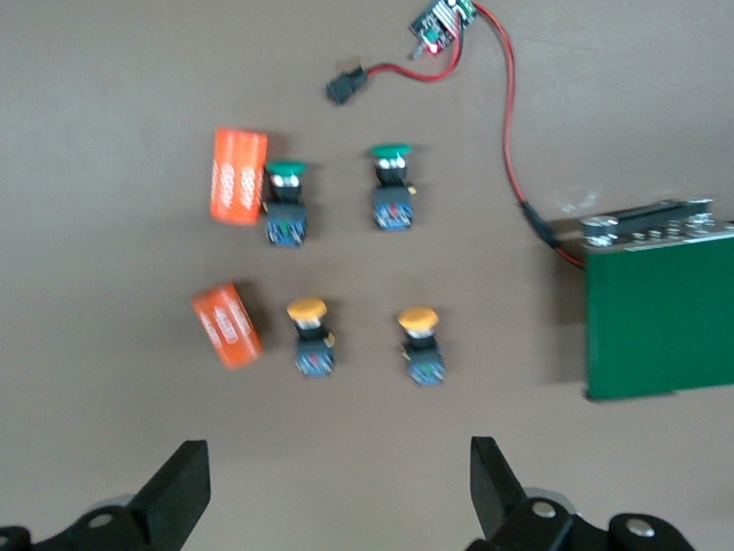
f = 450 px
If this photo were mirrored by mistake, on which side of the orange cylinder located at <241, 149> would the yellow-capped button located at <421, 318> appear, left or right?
left
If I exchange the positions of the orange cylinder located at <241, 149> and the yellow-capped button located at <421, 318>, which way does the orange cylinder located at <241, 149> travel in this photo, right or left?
right
